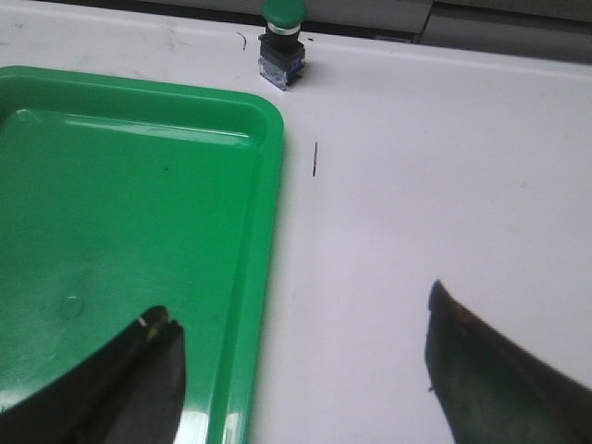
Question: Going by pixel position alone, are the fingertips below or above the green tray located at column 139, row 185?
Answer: below

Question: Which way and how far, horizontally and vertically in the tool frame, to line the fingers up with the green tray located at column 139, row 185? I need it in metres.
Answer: 0.130 metres to the left; 0.039 metres down

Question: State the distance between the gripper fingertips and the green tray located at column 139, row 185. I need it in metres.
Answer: approximately 0.289 metres

